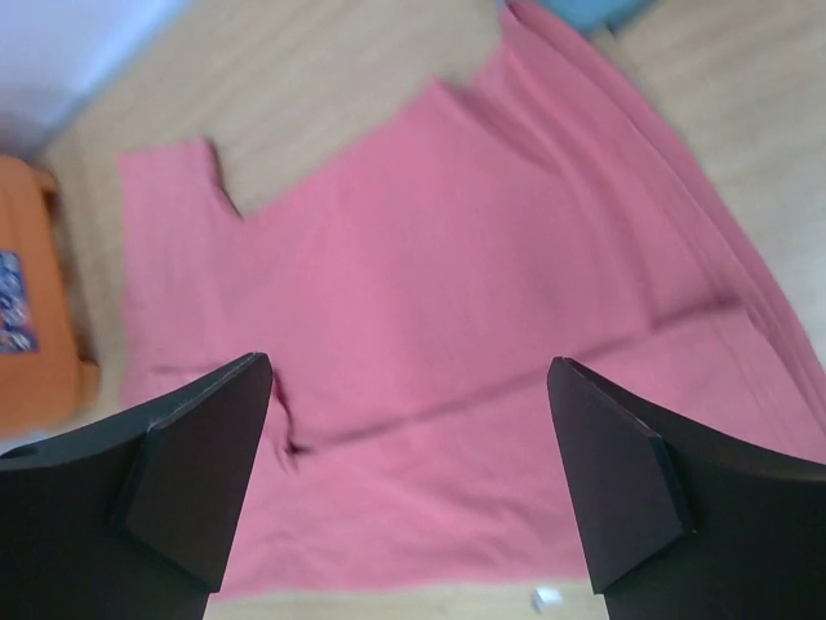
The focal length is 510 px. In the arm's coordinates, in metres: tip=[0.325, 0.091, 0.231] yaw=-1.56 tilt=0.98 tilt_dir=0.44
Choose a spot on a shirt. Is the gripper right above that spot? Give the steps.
Shirt: pixel (439, 297)
Going straight down, the gripper lands at: (580, 334)
Offset right in the picture ~ -0.105 m
Offset up in the picture ~ 0.023 m
Picture right, in the arm's axes = (cos(yaw), sin(yaw)) = (cos(-1.56), sin(-1.56)) = (0.011, -1.000)
Picture up, in the arm's axes = (-sin(yaw), cos(yaw)) = (1.000, 0.011)
Move = offset right * picture right + offset up * picture up = -0.105 * (0.011, -1.000) + 0.023 * (1.000, 0.011) = (0.022, 0.105) m
New position = tip + move = (0.325, 0.091) + (0.022, 0.105) = (0.347, 0.196) m
Length of the move = sqrt(0.022**2 + 0.105**2) = 0.107 m
Lined up (within 0.02 m)? 0.107 >= 0.02, so no
